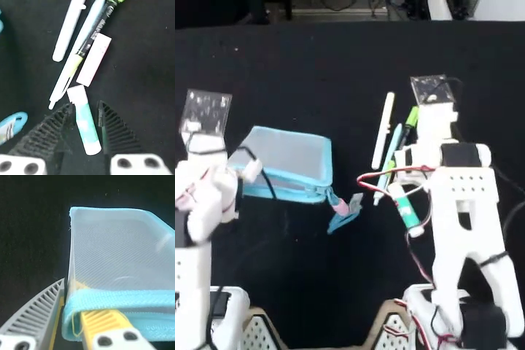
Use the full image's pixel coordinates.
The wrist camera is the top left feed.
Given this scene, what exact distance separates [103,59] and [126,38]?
37 mm

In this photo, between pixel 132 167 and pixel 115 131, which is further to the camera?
pixel 115 131

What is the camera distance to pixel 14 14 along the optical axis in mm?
197

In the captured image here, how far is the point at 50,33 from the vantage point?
0.651 ft

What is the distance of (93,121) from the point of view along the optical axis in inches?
7.73

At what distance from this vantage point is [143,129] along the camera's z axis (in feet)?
0.67

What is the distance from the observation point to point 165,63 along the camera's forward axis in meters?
0.20

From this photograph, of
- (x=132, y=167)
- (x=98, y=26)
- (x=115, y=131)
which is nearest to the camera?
(x=132, y=167)

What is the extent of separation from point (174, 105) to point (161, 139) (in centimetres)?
4.5

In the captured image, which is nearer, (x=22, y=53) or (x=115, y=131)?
(x=115, y=131)

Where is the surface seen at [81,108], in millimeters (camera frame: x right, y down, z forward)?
(-7, 25, 191)

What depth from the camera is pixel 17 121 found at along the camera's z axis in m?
0.20

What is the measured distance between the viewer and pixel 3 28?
198 mm

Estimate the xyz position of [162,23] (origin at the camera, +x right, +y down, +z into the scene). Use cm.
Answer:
(8.9, -7.6, 19.3)

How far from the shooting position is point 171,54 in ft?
0.64

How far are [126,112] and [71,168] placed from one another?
100 mm

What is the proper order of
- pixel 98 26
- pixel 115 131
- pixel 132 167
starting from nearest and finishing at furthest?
pixel 132 167
pixel 115 131
pixel 98 26

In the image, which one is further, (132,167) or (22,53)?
(22,53)

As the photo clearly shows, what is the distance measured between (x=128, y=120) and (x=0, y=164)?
0.16 meters

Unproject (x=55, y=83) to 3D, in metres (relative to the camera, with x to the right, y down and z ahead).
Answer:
(-0.040, -0.005, 0.204)

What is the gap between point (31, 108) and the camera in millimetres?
207

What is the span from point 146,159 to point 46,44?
16.9 cm

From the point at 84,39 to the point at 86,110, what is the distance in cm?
8.2
